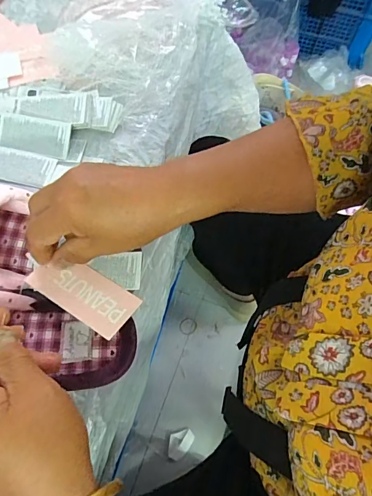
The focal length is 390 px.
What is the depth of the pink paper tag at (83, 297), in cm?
33.8
